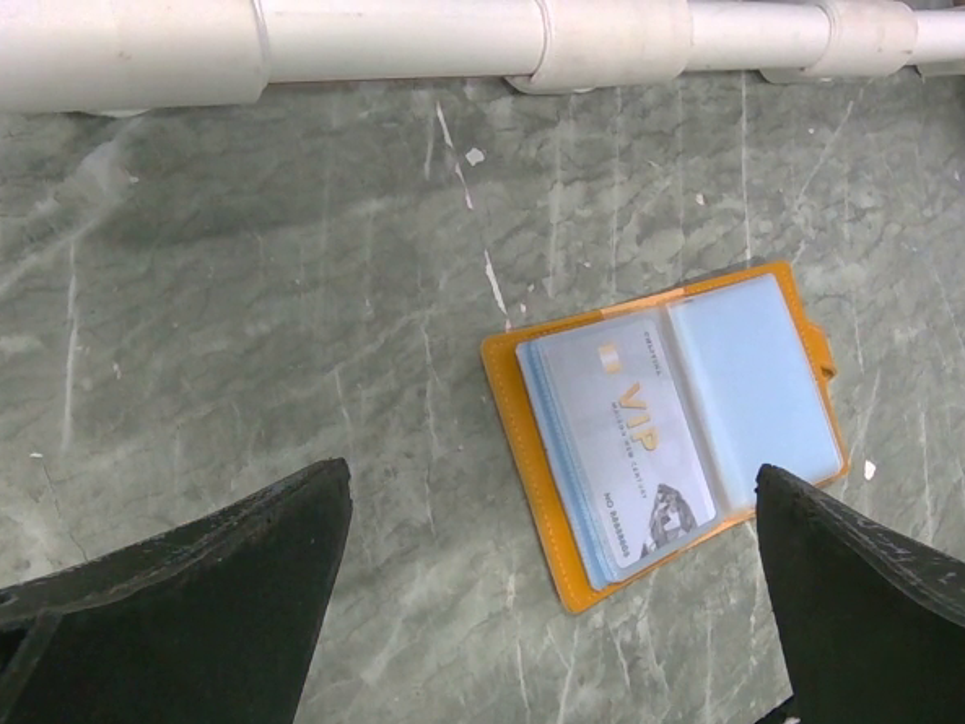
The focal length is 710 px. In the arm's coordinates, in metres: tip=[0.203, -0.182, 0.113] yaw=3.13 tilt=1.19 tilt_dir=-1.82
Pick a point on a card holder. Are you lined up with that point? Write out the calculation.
Card holder: at (664, 391)
Spot straight below the gripper: (402, 506)
Gap right in the image ≈ 0.099 m
Gap up in the image ≈ 0.050 m
Image right, in the arm's axes = (cos(yaw), sin(yaw)) = (cos(3.13), sin(3.13)) = (-1.000, 0.012)
Image up, in the arm's axes = (-sin(yaw), cos(yaw)) = (-0.012, -1.000)
Move = gap right * image right + gap up * image up = 0.099 * (-1.000, 0.012) + 0.050 * (-0.012, -1.000) = (-0.100, -0.049) m
New position = tip + move = (0.203, -0.182) + (-0.100, -0.049) = (0.103, -0.231) m
Length of the move = sqrt((-0.100)^2 + (-0.049)^2) = 0.111 m
Lined up (within 0.02 m)? 0.111 >= 0.02, so no
